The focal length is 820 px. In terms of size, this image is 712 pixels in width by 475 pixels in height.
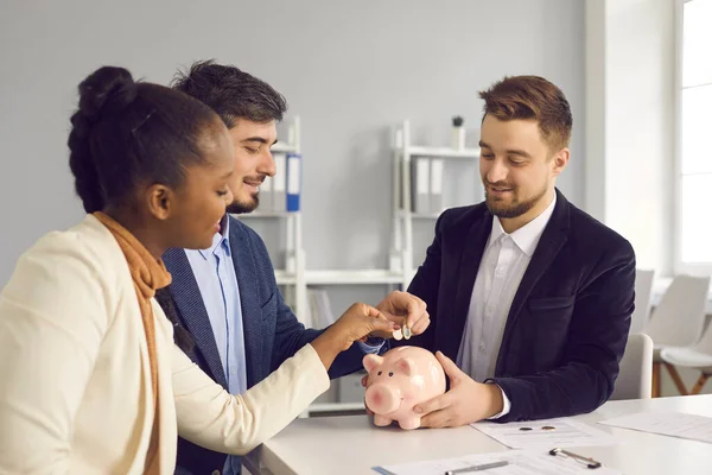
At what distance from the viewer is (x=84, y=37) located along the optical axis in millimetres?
4379

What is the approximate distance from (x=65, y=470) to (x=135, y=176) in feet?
1.29

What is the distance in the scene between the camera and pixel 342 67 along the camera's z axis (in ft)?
15.6

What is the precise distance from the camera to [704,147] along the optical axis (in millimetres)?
4918

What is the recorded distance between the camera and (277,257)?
4656 mm

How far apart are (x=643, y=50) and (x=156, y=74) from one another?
2919 mm

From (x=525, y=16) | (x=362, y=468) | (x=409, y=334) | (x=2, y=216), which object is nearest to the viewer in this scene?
(x=362, y=468)

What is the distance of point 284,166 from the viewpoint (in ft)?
14.4

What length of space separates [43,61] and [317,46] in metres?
1.48

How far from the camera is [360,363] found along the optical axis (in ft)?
5.89

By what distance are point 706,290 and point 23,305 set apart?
12.6ft

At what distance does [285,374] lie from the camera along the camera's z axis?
1.44 meters

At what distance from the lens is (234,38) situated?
4.58 metres

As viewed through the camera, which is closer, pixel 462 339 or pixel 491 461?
pixel 491 461

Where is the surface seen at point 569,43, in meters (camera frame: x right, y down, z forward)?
(1.33, -1.22, 5.16)

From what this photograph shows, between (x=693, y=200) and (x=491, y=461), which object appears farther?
(x=693, y=200)

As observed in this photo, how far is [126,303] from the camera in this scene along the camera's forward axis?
3.57 feet

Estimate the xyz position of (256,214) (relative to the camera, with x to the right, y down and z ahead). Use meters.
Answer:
(-0.54, -0.13, 4.48)

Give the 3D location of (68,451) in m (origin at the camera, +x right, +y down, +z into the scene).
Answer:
(-0.36, 0.27, 1.03)

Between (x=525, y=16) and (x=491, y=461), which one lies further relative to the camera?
(x=525, y=16)

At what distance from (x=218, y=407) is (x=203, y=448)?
27cm

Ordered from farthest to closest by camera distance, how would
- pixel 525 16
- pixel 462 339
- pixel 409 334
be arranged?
1. pixel 525 16
2. pixel 462 339
3. pixel 409 334

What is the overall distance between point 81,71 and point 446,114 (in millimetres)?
2077
